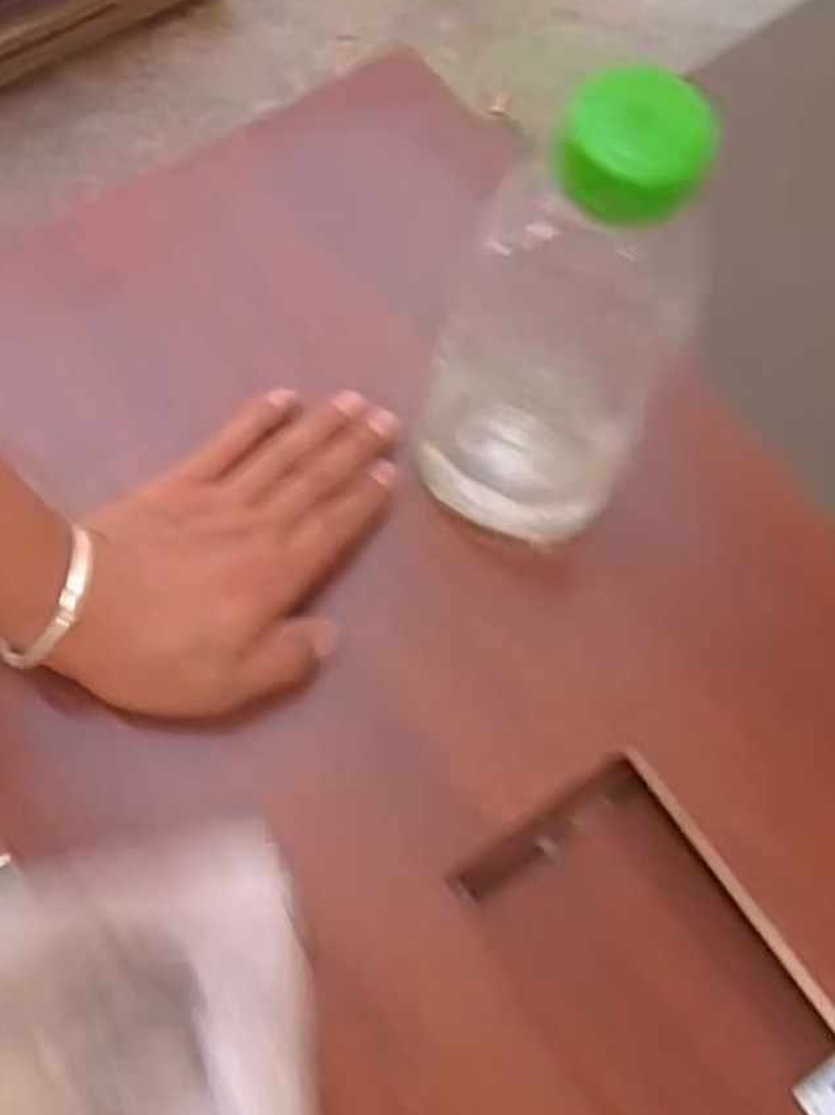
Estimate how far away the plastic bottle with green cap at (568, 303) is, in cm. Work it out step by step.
Opposite edges: (679, 75), (472, 526)
Actual size ≈ 17.7 cm
Apparent size = sqrt((679 - 472)^2 + (526 - 75)^2) = 496 px
Focal length ≈ 1000 px
Distance = focal length * actual size / apparent size = 1000 * 17.7 / 496 = 35.7 cm
